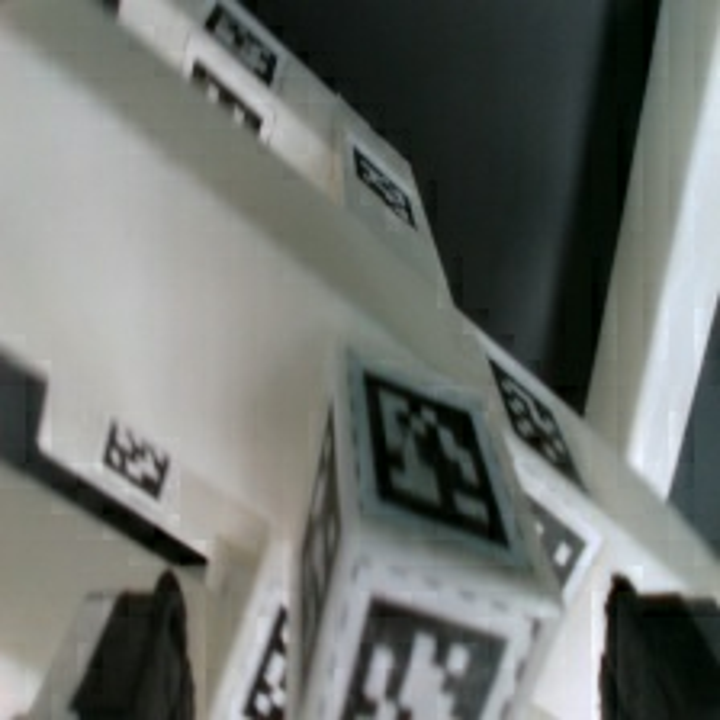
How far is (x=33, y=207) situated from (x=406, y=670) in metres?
0.073

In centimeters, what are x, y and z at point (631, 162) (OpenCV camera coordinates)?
(9.9, -4.0, 18.9)

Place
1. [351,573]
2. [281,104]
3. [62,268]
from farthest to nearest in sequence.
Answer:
[281,104]
[62,268]
[351,573]

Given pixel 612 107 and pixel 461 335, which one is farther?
pixel 612 107

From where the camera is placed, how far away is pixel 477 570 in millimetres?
68

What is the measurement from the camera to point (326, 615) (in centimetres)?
6.8

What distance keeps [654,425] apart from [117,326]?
0.575 ft

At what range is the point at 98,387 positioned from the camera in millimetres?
92

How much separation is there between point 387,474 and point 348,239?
0.040 meters

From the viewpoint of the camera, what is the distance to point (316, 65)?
17.2 cm

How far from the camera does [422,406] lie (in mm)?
87

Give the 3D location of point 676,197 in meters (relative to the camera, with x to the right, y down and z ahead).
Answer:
(0.103, -0.029, 0.169)

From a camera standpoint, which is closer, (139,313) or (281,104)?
(139,313)

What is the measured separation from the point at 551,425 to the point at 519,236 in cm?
9.9

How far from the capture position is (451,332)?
0.105 meters

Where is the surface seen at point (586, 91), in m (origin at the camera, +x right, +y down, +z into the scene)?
(0.079, -0.053, 0.181)

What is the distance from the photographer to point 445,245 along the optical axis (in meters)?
0.192

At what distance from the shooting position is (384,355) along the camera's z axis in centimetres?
9.2

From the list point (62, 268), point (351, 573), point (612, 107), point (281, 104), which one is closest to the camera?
point (351, 573)

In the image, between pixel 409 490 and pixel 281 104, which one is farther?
pixel 281 104

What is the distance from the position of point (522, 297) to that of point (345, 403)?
0.449ft

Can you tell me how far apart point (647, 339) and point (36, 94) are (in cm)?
18.1

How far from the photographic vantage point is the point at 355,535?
6.5 centimetres
